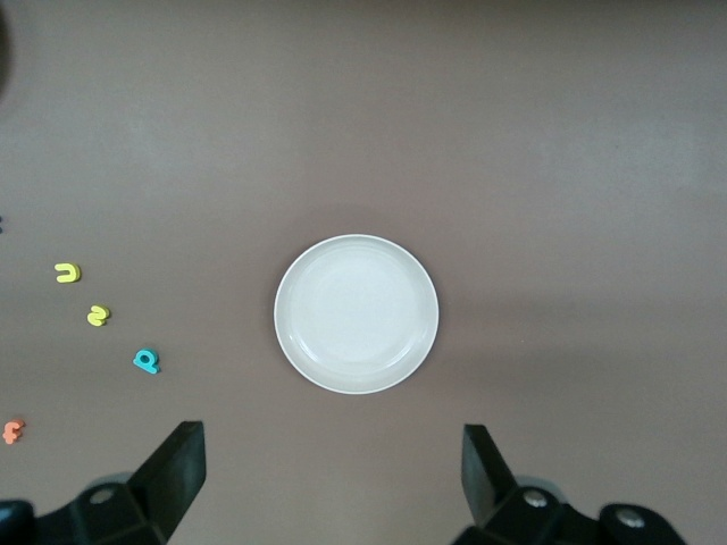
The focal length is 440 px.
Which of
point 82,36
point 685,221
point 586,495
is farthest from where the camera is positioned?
point 586,495

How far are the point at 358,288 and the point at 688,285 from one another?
1.386 ft

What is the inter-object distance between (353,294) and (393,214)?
0.361ft

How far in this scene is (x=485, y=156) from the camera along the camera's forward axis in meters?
0.527

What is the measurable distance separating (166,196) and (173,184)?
0.017 meters

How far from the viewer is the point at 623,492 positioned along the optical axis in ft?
1.958

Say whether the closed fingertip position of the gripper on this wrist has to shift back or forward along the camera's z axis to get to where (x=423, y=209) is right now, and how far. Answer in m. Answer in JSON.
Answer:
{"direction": "forward", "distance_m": 0.371}

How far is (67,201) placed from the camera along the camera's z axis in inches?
20.65

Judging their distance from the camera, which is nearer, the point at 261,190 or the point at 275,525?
the point at 261,190

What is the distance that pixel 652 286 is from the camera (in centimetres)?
55.6

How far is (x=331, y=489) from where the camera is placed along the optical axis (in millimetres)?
590

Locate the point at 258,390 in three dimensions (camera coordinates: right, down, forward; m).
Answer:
(-0.140, 0.150, 0.567)

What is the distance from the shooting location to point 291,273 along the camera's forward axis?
52.4 centimetres

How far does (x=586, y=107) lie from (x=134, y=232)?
0.565 meters

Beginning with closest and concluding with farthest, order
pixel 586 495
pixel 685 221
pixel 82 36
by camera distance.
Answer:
pixel 82 36 → pixel 685 221 → pixel 586 495

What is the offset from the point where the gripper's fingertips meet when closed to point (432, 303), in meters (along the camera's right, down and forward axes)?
(0.090, -0.024, 0.369)

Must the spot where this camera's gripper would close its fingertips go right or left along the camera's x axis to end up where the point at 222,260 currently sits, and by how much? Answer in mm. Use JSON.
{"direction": "left", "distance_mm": 167}

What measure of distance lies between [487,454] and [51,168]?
1.952 feet

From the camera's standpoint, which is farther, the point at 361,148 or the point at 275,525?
the point at 275,525

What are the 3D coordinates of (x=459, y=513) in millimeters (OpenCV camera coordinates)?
(127, 328, 598)

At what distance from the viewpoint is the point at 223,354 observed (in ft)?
1.835

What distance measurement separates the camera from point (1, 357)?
553mm

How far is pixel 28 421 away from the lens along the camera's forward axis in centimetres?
56.8

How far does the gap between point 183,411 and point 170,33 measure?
0.462 metres

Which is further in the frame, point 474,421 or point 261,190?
point 474,421

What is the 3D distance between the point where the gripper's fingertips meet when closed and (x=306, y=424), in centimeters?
43.9

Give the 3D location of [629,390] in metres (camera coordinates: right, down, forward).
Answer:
(0.348, 0.153, 0.576)
